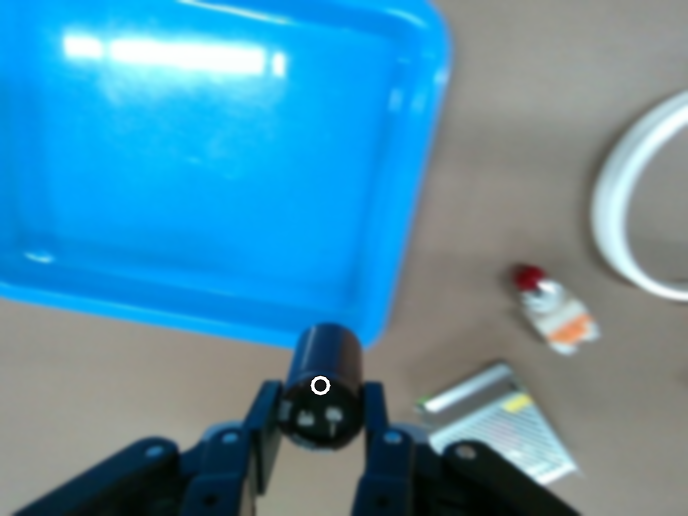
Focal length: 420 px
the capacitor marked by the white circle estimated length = 5.0cm
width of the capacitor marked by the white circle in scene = 2.7cm
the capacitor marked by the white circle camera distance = 13.6cm
